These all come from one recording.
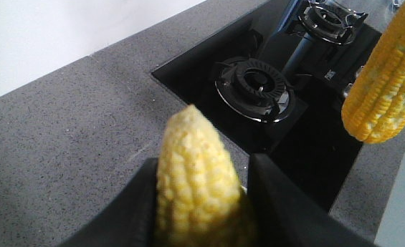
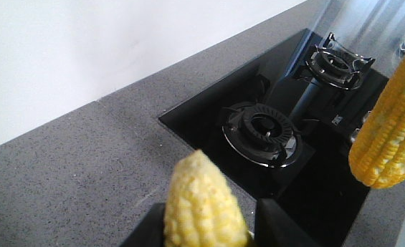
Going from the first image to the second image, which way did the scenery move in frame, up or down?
down
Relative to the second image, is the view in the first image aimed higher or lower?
lower
